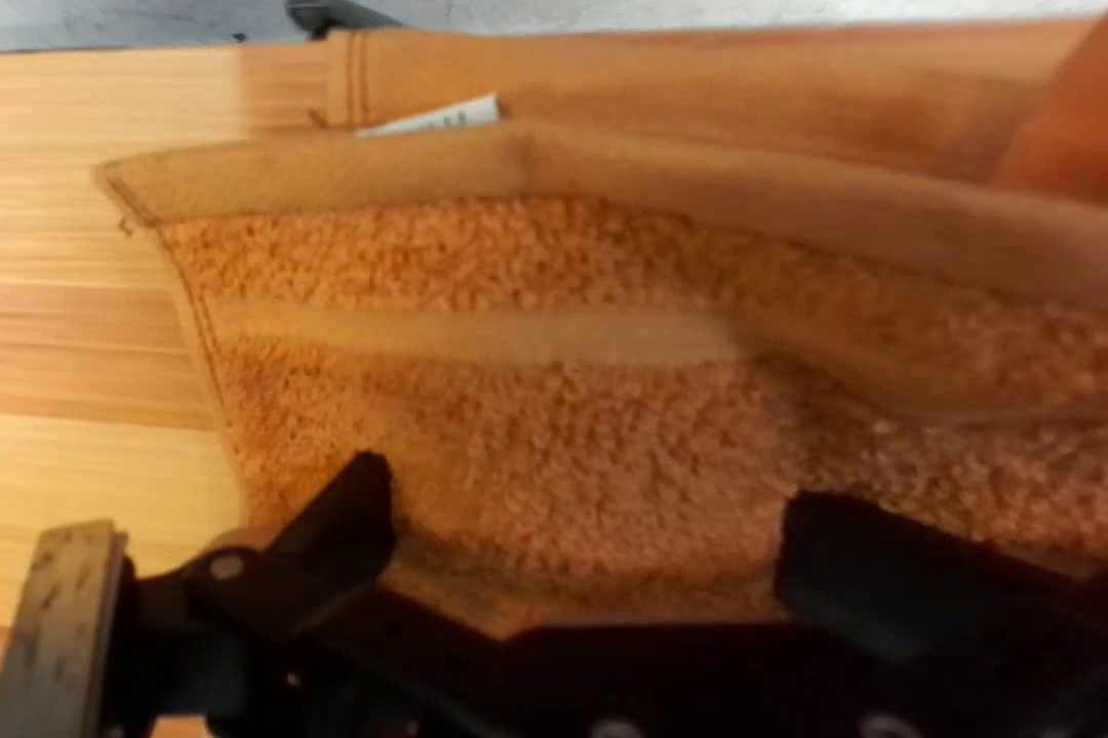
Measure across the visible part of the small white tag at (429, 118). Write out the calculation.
True span ≈ 2.6 cm
Opposite edges: (355, 131), (498, 107)
Span in pixels = √((498 - 355)² + (131 - 107)²) = 145 px
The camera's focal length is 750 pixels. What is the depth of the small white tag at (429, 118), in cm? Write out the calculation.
Distance = focal length × true span / span in pixels = 750 × 2.6 / 145 = 13.4 cm
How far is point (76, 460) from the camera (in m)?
0.17
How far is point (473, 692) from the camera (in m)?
0.08
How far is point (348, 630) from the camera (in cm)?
8.8
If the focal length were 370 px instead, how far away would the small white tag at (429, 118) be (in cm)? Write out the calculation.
Distance = focal length × true span / span in pixels = 370 × 2.6 / 145 = 6.6 cm
